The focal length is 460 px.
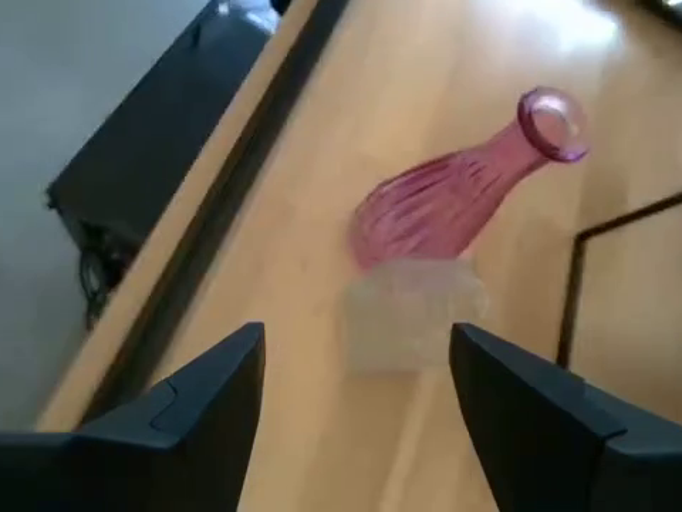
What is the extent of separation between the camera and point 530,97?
0.614 feet

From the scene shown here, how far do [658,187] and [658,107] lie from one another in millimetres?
95

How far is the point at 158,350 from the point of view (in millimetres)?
238

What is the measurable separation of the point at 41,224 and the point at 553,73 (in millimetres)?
1061

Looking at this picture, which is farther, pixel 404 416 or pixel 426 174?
pixel 404 416

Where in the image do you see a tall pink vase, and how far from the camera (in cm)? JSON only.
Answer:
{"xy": [466, 185], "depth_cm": 22.3}

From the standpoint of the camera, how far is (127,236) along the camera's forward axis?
58.6cm

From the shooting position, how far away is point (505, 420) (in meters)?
0.083

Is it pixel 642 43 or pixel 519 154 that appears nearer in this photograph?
pixel 519 154

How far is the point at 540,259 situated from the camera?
0.357 meters

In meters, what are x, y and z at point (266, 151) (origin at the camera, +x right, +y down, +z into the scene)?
(-0.049, -0.068, 0.297)

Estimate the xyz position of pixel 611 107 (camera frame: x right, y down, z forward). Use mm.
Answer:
(252, -139, 444)

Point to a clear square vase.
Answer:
[414, 316]

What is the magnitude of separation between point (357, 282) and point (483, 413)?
0.677ft

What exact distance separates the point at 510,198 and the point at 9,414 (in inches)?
40.40

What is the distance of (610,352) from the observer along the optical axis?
0.353 meters

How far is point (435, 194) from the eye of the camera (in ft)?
0.776

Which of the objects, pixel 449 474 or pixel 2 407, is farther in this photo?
pixel 2 407

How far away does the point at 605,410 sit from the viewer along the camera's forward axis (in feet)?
0.220
